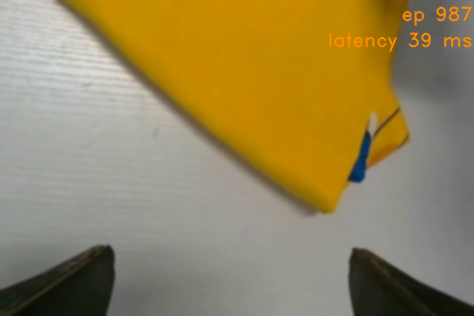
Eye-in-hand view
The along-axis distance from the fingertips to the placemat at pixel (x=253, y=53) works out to 16.3 centimetres.
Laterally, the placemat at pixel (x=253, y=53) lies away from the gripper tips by 1.0 centimetres right.
